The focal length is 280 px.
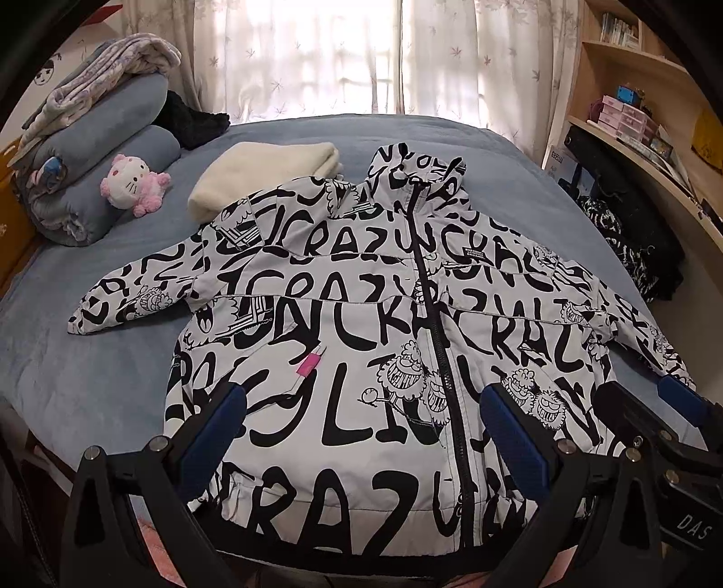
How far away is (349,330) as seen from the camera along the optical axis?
13.48 inches

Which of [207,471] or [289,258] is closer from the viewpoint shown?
[207,471]

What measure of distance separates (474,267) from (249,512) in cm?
45.2

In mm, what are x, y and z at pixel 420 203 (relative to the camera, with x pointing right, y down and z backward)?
(121, -207, -525)

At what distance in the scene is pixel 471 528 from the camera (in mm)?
170

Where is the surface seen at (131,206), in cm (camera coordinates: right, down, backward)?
(-64.2, -27.9, -54.4)

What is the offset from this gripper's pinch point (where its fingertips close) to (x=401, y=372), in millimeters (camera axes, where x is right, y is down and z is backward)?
(41, 31, -143)

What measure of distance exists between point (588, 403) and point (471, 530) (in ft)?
0.710

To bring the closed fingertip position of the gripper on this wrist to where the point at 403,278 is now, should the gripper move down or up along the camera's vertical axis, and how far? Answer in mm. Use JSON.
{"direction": "up", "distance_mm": 76}

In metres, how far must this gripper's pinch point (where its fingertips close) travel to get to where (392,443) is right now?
0.121

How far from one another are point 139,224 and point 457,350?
31.08 inches

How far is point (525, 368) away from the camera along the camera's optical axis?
0.981 ft

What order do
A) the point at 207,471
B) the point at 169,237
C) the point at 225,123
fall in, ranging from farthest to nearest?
the point at 225,123 > the point at 169,237 > the point at 207,471

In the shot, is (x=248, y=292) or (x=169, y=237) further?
(x=169, y=237)

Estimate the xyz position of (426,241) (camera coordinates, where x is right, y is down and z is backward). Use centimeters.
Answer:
(11.7, -11.5, -47.2)

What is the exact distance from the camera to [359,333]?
339 mm

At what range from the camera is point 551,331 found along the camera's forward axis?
1.109 ft

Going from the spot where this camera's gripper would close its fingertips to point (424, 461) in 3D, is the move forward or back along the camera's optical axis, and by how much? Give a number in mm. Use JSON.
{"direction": "forward", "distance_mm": 76}

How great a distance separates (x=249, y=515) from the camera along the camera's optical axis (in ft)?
0.575

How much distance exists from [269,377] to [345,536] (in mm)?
182

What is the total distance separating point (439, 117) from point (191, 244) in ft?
4.001

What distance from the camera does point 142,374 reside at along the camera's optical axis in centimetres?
28.4

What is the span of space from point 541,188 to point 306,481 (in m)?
0.918

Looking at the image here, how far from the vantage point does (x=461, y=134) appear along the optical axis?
0.919 metres

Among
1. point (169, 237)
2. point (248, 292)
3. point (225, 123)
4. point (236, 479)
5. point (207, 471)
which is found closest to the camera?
point (207, 471)

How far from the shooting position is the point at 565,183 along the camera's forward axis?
957mm

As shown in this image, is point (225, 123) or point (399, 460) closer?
point (399, 460)
